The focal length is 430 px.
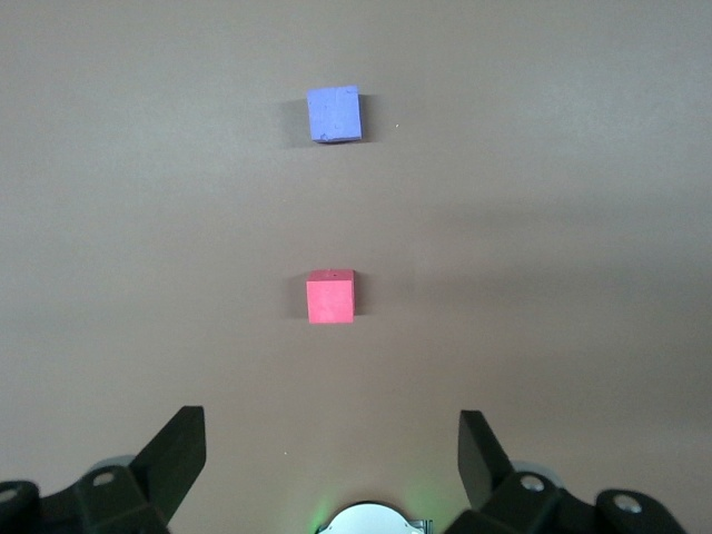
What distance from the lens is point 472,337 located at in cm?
64.5

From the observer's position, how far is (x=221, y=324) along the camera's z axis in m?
0.65

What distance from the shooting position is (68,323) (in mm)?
651

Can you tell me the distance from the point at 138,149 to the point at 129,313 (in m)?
0.24

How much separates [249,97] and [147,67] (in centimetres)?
13.9

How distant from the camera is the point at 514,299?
2.068ft

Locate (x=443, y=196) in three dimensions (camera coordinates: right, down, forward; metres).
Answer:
(0.116, -0.104, 0.597)

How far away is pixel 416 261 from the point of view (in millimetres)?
620

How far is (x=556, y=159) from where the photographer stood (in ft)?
1.91

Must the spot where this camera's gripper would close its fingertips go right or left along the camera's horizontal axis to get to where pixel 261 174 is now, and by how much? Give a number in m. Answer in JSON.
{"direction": "left", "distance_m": 0.124}

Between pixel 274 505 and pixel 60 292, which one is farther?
pixel 274 505

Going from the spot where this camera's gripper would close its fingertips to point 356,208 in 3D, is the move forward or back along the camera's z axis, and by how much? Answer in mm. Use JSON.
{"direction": "forward", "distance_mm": 439}

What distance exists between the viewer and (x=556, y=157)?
1.912 feet

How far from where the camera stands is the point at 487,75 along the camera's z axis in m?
0.56

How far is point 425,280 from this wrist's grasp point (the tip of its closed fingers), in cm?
47.7

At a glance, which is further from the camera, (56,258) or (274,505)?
(274,505)

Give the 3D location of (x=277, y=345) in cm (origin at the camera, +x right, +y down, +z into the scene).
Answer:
(-12.4, 11.2, 65.4)

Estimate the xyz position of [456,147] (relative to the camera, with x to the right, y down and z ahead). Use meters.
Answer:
(0.131, -0.168, 0.582)

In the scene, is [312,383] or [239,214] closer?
[239,214]

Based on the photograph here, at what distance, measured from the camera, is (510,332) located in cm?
64.2

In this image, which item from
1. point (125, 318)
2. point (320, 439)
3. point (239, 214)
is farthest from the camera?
point (320, 439)

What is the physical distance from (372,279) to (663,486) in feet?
1.95

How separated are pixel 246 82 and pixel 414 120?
0.748 ft

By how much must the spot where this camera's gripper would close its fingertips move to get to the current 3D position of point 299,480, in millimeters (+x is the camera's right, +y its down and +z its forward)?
(-88, 282, 545)

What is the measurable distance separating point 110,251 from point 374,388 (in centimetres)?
44.1

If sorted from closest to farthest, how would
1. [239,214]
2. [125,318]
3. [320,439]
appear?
[239,214]
[125,318]
[320,439]

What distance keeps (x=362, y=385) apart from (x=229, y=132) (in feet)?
1.36
